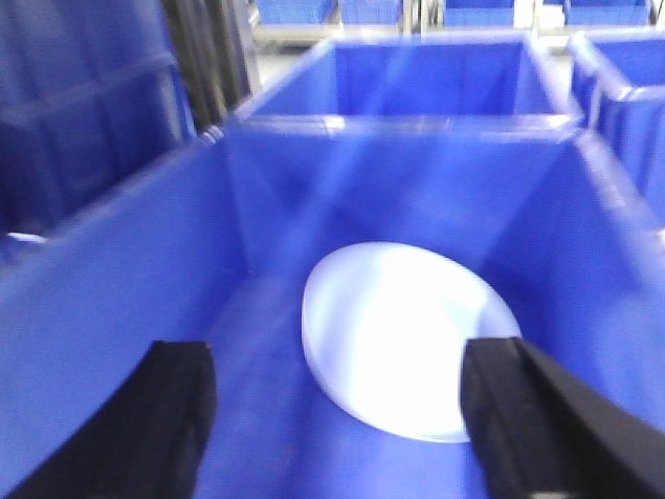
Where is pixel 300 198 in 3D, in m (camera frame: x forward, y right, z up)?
(0.501, -0.032, 0.049)

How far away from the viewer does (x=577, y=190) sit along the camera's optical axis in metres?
0.40

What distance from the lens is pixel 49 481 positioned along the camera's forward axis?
71mm

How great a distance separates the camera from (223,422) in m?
0.39

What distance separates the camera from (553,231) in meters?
0.46

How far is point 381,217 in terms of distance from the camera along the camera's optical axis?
0.50 m

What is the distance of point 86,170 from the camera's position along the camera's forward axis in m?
0.63

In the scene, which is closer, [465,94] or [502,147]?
[502,147]

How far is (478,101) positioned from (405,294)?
0.54 meters

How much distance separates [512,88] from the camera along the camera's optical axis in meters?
0.87

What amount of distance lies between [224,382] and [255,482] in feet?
0.32

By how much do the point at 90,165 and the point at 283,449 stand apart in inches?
17.48

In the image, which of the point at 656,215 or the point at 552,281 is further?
the point at 656,215

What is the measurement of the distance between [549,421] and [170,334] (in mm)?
366

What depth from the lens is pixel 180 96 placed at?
2.529 feet

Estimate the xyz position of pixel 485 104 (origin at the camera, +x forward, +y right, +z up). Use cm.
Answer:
(89.2, 26.4, 25.2)

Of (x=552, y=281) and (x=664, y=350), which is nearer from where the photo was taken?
(x=664, y=350)

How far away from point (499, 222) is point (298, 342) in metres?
0.21

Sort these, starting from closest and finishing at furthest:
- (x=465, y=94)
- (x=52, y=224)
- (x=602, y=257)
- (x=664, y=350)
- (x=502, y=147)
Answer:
(x=664, y=350) → (x=602, y=257) → (x=502, y=147) → (x=52, y=224) → (x=465, y=94)

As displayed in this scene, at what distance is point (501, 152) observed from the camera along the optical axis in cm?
44.2

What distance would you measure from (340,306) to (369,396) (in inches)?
3.76

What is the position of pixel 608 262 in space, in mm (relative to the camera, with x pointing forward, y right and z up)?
(316, 167, -8)

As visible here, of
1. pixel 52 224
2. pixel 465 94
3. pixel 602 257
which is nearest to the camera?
pixel 602 257
